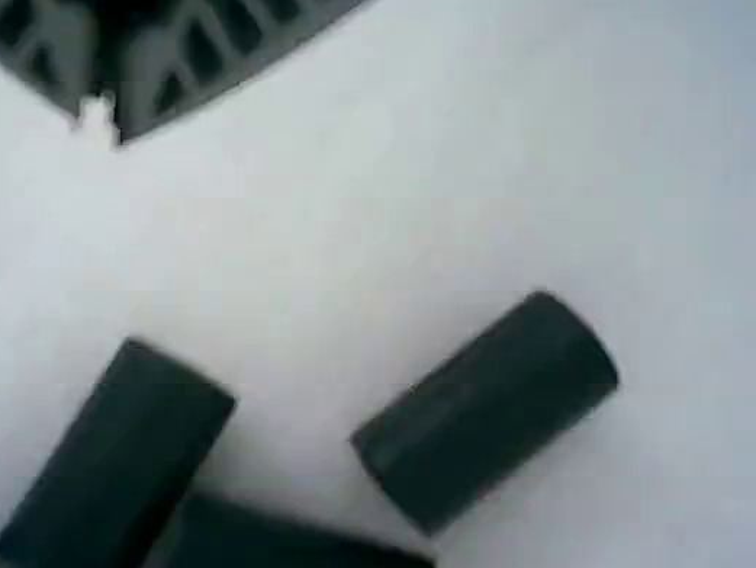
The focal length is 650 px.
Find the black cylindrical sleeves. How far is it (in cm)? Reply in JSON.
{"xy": [118, 475], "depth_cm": 18.5}
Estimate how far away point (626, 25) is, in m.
0.227
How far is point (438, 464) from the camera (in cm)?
19.3
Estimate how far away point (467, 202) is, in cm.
22.5
